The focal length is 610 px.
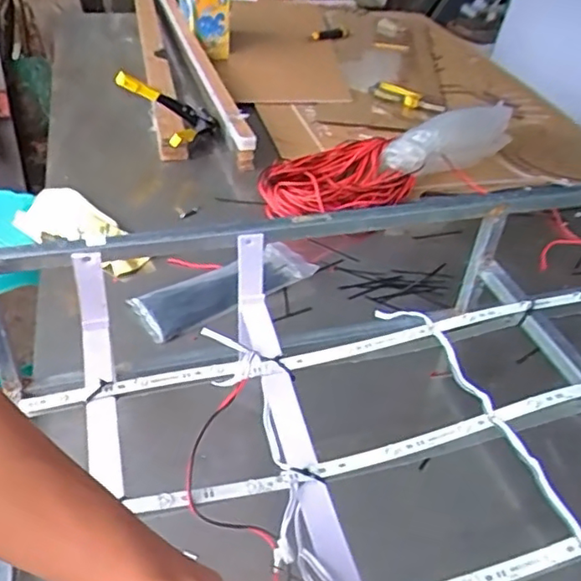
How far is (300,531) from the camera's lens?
535mm

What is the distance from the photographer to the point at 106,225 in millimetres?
1062

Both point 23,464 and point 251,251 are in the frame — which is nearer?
point 23,464

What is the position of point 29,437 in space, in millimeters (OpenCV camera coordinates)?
(-134, 76, 314)

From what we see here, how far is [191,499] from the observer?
52.8 centimetres

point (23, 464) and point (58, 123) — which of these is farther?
point (58, 123)

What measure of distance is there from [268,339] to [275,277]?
227 millimetres

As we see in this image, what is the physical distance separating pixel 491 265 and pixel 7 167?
93.94 inches

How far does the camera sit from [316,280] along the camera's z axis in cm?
93.8

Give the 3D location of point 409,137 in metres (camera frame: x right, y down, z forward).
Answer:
(0.217, -0.277, 1.108)

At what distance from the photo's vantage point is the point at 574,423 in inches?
30.63

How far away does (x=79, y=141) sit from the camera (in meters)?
1.35

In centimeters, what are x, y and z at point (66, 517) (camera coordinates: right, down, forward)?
(-11.4, 11.5, 31.0)

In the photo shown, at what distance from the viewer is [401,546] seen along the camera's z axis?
0.69 meters

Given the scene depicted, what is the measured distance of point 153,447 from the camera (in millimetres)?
732

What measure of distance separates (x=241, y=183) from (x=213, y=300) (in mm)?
465

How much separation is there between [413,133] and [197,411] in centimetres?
66.6

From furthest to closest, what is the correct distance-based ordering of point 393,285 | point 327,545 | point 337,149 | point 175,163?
point 175,163 > point 337,149 > point 393,285 > point 327,545

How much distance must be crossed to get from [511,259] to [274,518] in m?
0.65

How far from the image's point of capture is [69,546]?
31.3 centimetres

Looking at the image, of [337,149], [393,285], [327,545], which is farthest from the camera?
[337,149]

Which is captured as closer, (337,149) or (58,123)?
(337,149)

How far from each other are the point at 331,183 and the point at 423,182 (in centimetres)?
17.9
